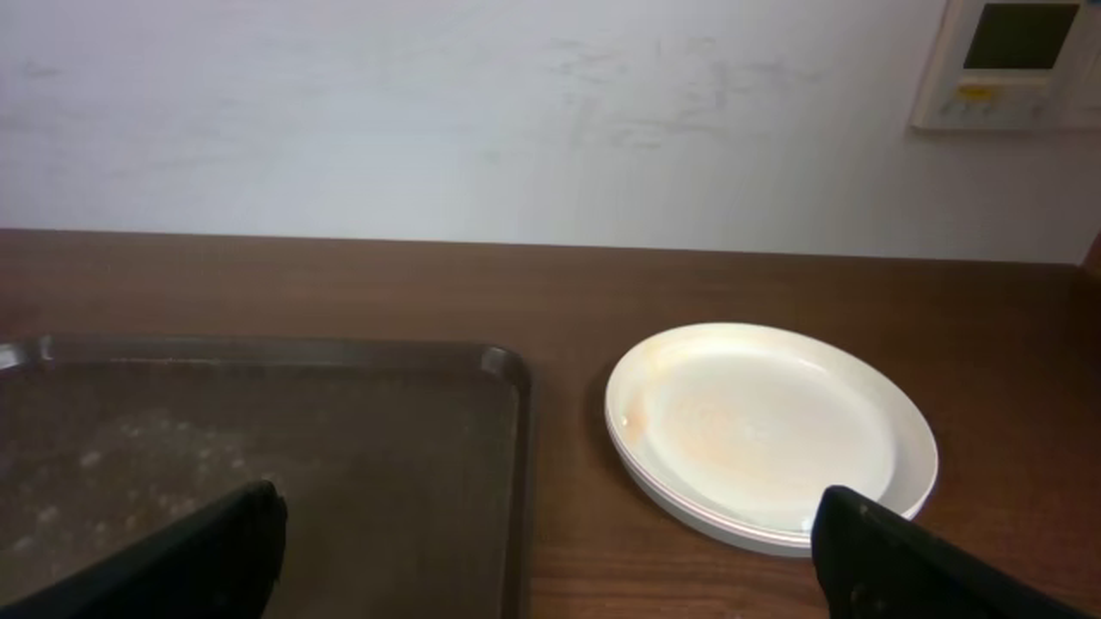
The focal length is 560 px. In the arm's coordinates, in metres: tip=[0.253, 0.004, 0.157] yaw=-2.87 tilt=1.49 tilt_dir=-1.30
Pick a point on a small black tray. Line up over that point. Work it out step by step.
Small black tray: pixel (384, 427)
Spot straight below the gripper: below the image
Gap right in the image ~ -0.104 m
Gap up in the image ~ 0.209 m
Image right, in the arm's axes = (cos(yaw), sin(yaw)) = (cos(-2.87), sin(-2.87)) = (-0.963, -0.268)
Image up, in the arm's axes = (-sin(yaw), cos(yaw)) = (0.268, -0.963)
Move = gap right * image right + gap up * image up = -0.104 * (-0.963, -0.268) + 0.209 * (0.268, -0.963) = (0.156, -0.173) m
Goal = tip + move = (0.253, 0.004) + (0.156, -0.173) = (0.409, -0.169) m
Distance to move = sqrt(0.156**2 + (-0.173)**2) = 0.233 m
Already lined up (within 0.02 m)? 0.233 >= 0.02, so no
